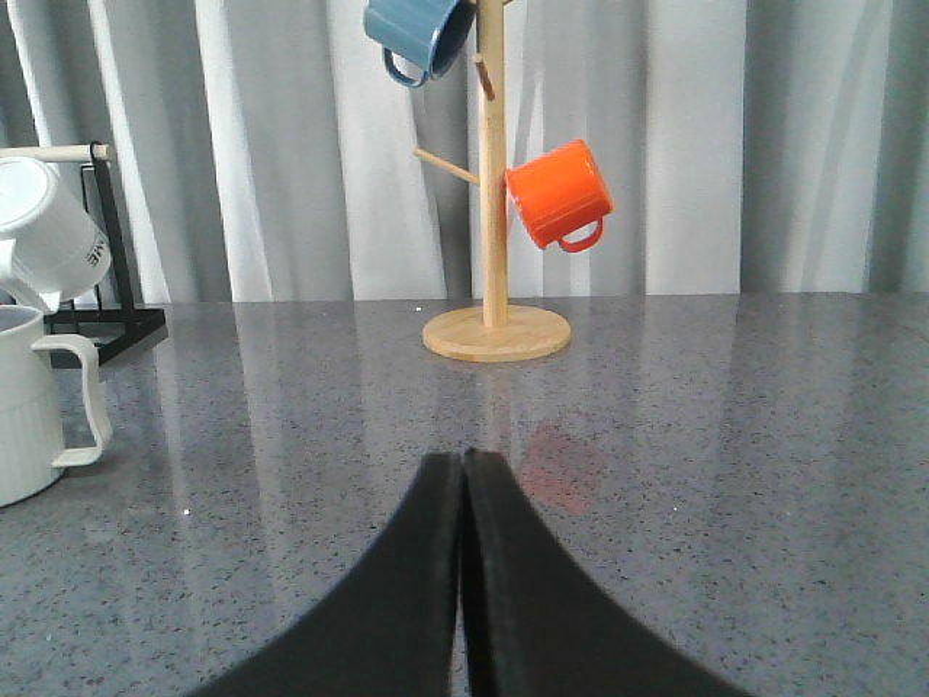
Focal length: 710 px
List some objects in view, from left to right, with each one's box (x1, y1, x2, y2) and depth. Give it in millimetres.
1. white curtain: [0, 0, 929, 302], 758 mm
2. white mug: [0, 157, 112, 314], 573 mm
3. black metal rack: [45, 142, 167, 367], 686 mm
4. wooden mug tree: [415, 0, 570, 363], 624 mm
5. orange mug: [505, 139, 614, 253], 566 mm

